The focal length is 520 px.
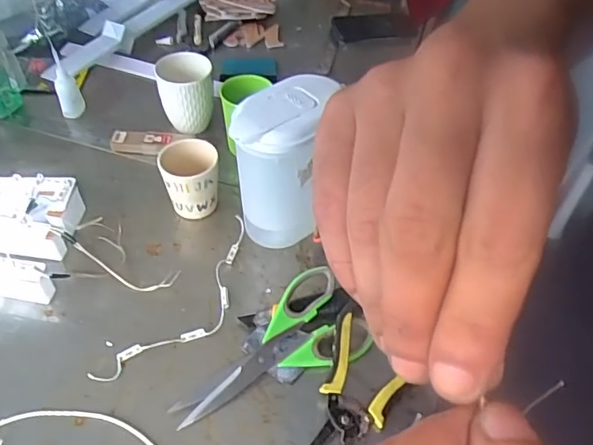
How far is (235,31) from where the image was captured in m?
1.062

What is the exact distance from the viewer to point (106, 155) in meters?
0.799

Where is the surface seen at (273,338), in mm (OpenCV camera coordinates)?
(-25, 125, 567)

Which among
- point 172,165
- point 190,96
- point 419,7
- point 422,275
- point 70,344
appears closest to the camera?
point 422,275

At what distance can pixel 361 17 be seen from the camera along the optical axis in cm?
108.6

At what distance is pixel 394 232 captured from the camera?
13.8 cm

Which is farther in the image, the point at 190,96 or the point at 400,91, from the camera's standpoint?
the point at 190,96

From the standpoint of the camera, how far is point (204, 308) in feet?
1.989

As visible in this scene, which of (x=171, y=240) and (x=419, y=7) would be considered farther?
(x=419, y=7)

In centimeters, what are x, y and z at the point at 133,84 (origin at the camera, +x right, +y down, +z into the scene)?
(-29.2, -24.9, 94.2)

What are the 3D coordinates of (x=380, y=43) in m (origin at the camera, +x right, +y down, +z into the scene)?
(0.167, -0.358, 1.051)

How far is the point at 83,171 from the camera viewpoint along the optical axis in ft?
2.578

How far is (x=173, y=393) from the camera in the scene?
0.541 meters

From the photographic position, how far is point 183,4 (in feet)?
3.790

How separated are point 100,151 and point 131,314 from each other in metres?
0.319

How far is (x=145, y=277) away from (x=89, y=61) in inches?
21.82

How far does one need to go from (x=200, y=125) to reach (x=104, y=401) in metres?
0.443

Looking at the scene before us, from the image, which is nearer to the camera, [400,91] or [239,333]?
[400,91]

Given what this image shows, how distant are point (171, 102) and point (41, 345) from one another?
0.387m

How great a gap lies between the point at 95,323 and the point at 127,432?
0.457 ft

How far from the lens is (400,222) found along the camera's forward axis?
13.7 cm

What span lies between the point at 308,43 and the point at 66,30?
18.30 inches

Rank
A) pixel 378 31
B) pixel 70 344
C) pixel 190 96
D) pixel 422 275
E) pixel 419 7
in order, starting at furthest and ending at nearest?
pixel 419 7
pixel 378 31
pixel 190 96
pixel 70 344
pixel 422 275
